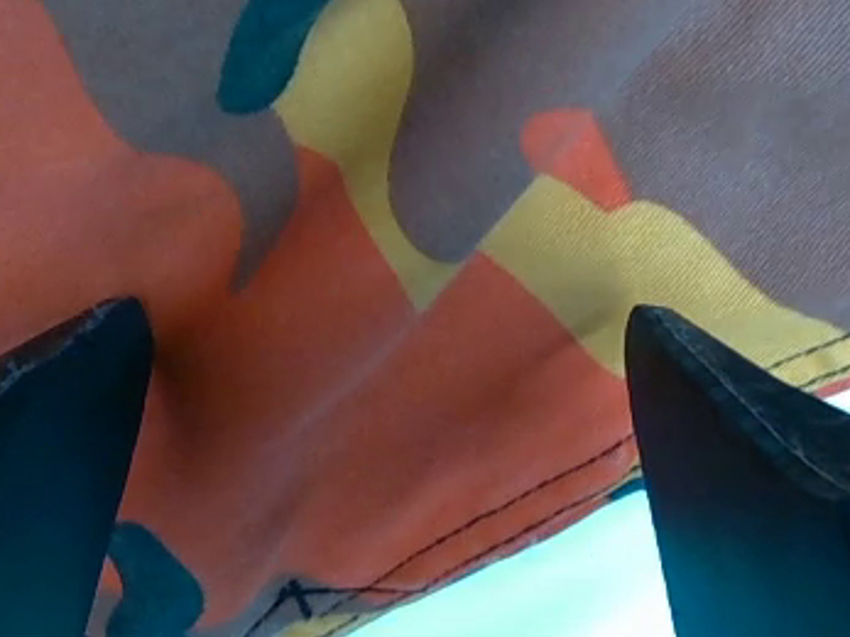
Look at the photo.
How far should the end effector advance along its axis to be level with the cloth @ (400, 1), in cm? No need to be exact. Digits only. 2
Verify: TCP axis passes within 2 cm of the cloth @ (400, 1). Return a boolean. False
